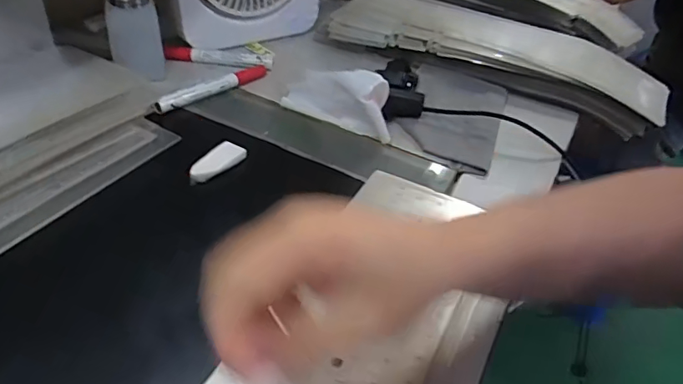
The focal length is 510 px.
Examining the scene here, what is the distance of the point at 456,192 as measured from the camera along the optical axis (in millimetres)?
516

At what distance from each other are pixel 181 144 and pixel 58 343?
227mm

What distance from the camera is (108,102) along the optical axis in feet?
1.476

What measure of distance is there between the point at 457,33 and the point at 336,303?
549 mm

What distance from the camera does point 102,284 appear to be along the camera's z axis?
380 millimetres

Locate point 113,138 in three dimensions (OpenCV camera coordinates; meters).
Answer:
(-0.208, -0.048, 0.467)

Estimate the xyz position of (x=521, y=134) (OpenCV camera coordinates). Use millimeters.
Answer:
(191, -61, 546)

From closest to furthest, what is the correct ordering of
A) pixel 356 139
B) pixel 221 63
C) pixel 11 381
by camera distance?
pixel 11 381 → pixel 356 139 → pixel 221 63

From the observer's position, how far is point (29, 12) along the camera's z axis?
0.495m

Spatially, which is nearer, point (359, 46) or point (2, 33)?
point (2, 33)

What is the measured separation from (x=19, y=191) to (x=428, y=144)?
14.60 inches

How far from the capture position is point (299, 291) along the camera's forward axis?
0.217 meters

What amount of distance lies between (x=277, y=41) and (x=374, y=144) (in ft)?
0.858

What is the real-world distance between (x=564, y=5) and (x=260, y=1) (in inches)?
18.64

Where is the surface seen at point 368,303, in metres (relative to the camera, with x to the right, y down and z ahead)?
(0.012, 0.047, 0.218)

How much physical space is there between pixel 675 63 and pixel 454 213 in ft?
3.061

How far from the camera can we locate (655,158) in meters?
1.217

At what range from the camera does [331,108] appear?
55.9 cm

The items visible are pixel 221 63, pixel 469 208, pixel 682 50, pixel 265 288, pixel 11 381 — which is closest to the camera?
pixel 265 288

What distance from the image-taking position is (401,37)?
2.209 ft

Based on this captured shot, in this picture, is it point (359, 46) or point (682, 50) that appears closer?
point (359, 46)

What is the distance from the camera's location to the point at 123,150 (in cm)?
47.0
